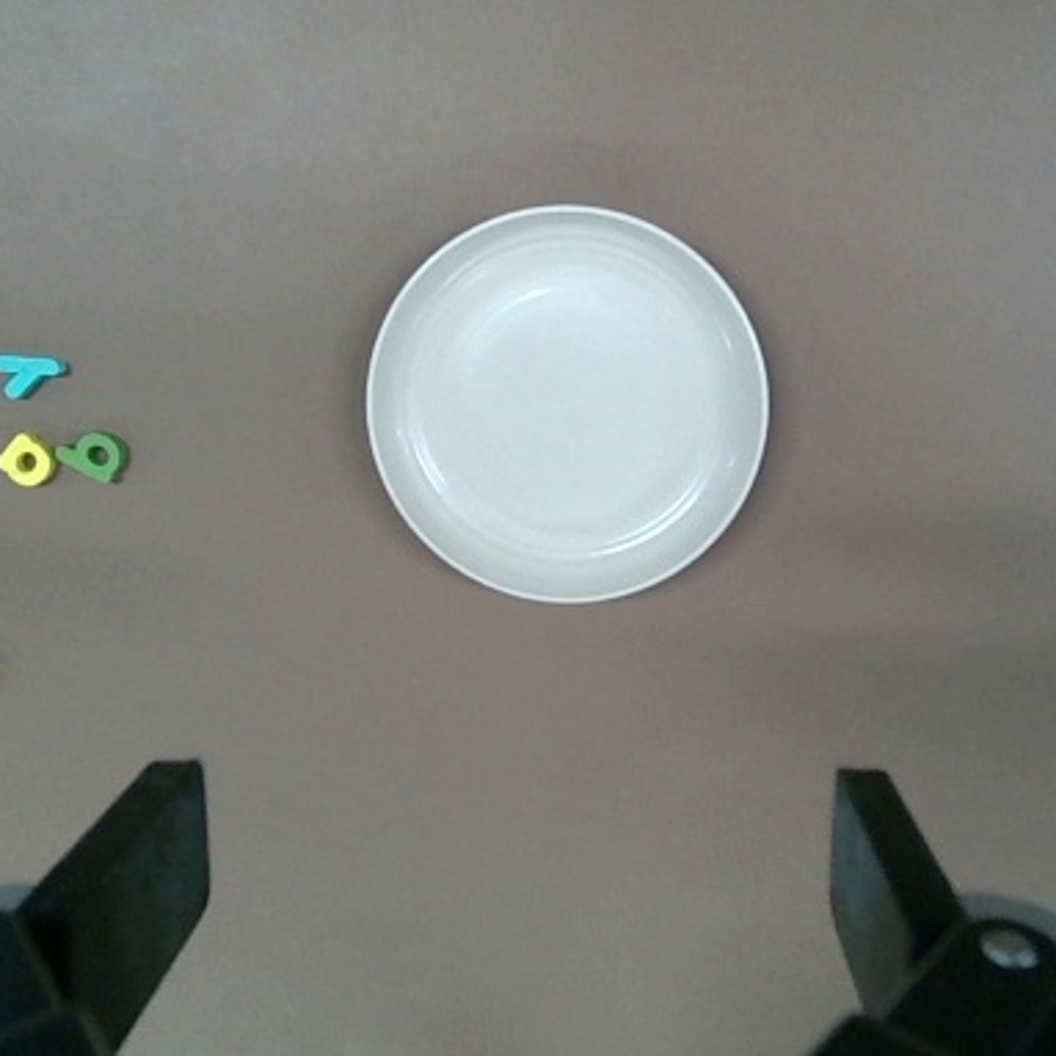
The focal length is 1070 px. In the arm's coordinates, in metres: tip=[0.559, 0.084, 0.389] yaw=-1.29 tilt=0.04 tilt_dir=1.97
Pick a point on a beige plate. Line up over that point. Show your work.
Beige plate: pixel (569, 403)
Spot straight below the gripper: (600, 429)
Error right in the image ≈ -0.016 m
Error up in the image ≈ 0.014 m
Image right, in the arm's axes = (cos(yaw), sin(yaw)) = (cos(-1.29), sin(-1.29)) = (0.277, -0.961)
Image up, in the arm's axes = (-sin(yaw), cos(yaw)) = (0.961, 0.277)
Move = error right × image right + error up × image up = -0.016 × (0.277, -0.961) + 0.014 × (0.961, 0.277) = (0.009, 0.019) m
New position = tip + move = (0.559, 0.084) + (0.009, 0.019) = (0.568, 0.103) m
Length of the move = √(0.009² + 0.019²) = 0.021 m
Lined up to begin with (within 0.02 m)? 0.021 ≥ 0.02, so no
